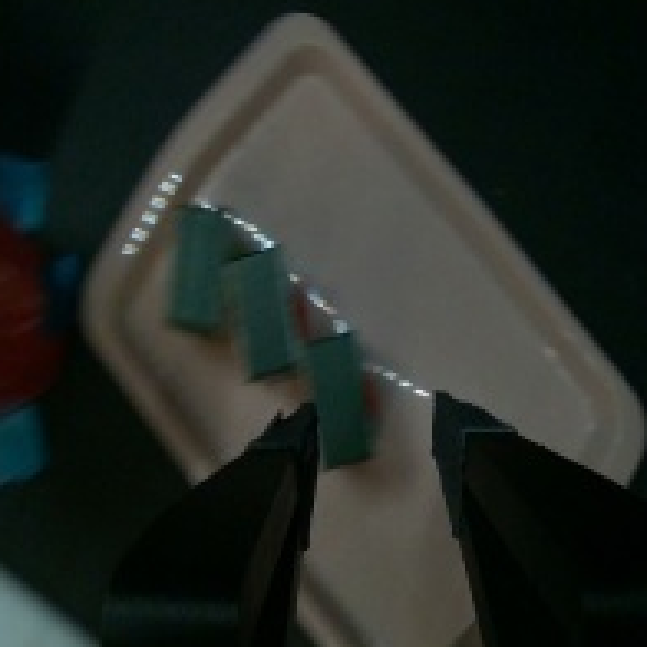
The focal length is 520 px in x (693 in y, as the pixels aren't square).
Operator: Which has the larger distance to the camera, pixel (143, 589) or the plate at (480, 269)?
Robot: The more distant is the plate at (480, 269).
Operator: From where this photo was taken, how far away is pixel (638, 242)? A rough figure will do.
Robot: 22 centimetres or so.
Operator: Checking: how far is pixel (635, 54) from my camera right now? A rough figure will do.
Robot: Estimated at 23 centimetres.
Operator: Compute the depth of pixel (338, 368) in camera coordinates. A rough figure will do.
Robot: Maybe 19 centimetres.
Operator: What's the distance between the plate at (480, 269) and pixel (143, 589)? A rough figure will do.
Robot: They're about 19 centimetres apart.
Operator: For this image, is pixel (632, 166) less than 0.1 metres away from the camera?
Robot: Nope
